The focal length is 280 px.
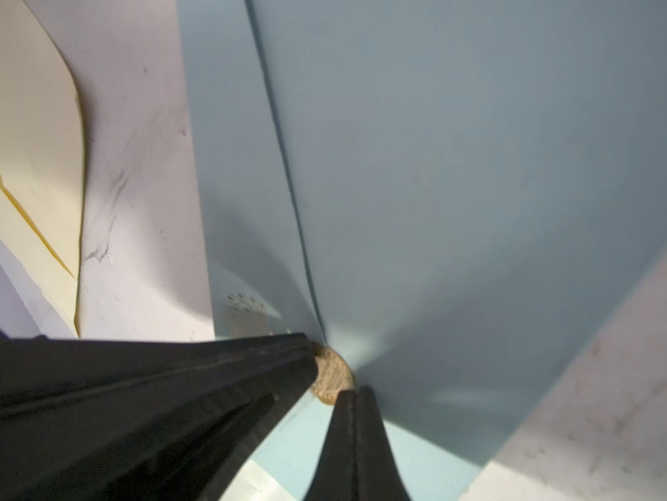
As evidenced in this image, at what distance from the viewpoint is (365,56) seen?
0.187 feet

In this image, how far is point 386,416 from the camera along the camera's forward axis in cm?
9.7

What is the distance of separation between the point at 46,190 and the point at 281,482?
0.728 feet

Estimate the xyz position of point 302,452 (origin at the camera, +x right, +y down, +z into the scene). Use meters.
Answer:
(-0.014, 0.092, 0.141)

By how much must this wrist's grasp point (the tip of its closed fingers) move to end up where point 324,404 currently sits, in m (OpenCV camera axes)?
(-0.011, 0.009, 0.019)

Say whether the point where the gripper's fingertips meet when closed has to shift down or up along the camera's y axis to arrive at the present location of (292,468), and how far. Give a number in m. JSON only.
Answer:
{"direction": "down", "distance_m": 0.060}

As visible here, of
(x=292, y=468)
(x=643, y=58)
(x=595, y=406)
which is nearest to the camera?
(x=643, y=58)

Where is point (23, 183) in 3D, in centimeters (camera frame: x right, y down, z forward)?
(-21.4, -4.3, 20.9)

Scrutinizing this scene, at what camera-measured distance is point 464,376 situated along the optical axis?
0.07 m

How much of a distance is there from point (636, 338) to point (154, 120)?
5.67 inches

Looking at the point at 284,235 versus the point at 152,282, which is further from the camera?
the point at 152,282

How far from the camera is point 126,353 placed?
77mm

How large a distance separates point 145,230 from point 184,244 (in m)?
0.03

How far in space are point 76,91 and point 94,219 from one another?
2.78 inches

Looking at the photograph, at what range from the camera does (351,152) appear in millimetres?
67

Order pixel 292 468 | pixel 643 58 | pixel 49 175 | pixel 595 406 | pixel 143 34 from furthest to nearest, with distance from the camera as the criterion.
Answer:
pixel 49 175 → pixel 292 468 → pixel 143 34 → pixel 595 406 → pixel 643 58

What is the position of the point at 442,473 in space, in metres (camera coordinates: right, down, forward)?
(0.037, 0.070, 0.093)

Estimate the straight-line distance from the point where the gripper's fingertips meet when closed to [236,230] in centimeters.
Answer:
7.0

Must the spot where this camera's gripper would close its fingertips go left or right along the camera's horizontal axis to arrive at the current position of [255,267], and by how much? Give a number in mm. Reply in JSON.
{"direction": "left", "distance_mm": 36}

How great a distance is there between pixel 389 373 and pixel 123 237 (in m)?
0.15

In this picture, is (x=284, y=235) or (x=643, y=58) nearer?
(x=643, y=58)

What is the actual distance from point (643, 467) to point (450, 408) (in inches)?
1.60

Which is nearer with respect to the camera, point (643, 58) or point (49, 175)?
point (643, 58)

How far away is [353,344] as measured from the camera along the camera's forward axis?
0.09m

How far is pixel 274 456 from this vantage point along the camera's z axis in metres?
0.16

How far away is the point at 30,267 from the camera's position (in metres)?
0.29

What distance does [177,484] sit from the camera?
0.09 metres
